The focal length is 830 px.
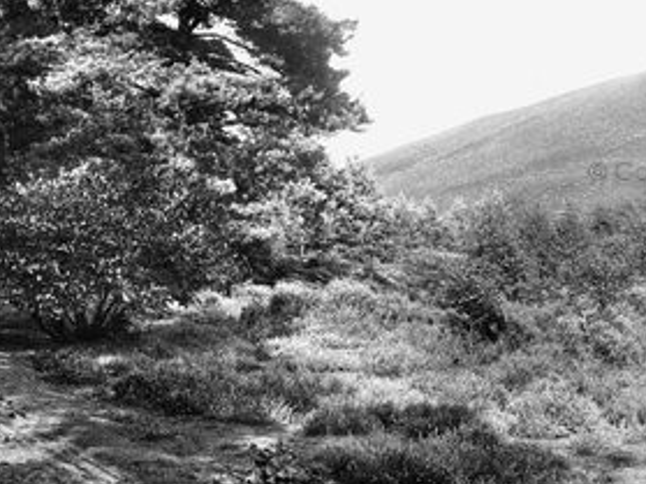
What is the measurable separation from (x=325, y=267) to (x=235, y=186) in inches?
180

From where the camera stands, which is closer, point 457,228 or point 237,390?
point 237,390

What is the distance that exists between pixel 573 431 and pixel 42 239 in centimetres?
950

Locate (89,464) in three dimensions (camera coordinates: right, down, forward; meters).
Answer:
(-2.28, 2.18, 8.84)

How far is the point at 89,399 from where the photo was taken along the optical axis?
11909mm

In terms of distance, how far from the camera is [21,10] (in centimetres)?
2322

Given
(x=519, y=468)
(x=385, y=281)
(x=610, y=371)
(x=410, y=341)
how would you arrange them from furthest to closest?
(x=385, y=281)
(x=410, y=341)
(x=610, y=371)
(x=519, y=468)

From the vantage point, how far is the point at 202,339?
16.3 m

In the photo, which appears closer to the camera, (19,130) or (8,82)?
(8,82)

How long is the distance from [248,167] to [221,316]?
412cm

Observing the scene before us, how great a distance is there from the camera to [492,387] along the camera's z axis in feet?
40.6

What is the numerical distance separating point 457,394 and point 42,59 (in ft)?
48.6

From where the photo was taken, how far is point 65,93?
2115 centimetres

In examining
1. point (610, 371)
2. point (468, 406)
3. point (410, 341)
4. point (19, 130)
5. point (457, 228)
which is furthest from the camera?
point (457, 228)

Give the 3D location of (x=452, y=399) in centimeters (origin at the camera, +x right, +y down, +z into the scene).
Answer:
(183, 219, 1174)

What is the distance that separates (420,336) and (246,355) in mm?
3752

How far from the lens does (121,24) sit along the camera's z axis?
2178 cm

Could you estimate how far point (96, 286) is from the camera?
50.0 feet

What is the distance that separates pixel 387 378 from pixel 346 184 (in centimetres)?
947

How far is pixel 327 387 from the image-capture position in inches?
491

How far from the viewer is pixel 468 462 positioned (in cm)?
862

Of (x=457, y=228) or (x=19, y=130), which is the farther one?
(x=457, y=228)

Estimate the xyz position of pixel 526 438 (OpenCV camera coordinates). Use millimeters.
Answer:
(2507, 2405, 10224)
